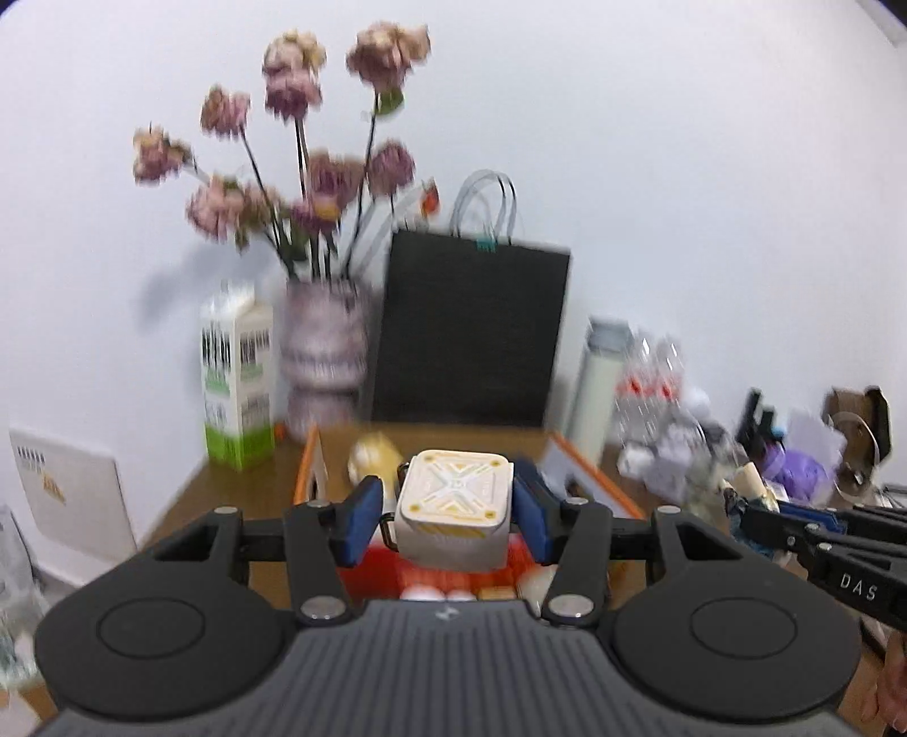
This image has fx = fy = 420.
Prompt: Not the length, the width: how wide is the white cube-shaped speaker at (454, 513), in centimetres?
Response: 3.8cm

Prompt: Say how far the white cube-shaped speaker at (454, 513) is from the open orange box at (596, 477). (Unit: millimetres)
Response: 384mm

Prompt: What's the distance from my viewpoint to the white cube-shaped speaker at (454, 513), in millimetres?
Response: 134mm

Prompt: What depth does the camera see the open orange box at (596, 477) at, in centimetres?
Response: 47.0cm

